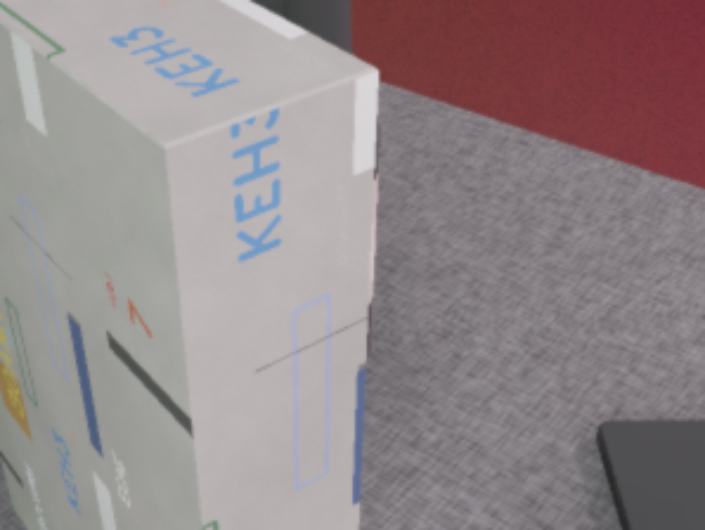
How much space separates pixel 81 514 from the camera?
15.17 inches

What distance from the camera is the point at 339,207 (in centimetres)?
25.3

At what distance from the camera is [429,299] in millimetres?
638

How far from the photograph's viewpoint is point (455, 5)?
9.532ft

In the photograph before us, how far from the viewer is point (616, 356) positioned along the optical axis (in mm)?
600

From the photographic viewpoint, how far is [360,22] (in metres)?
2.82
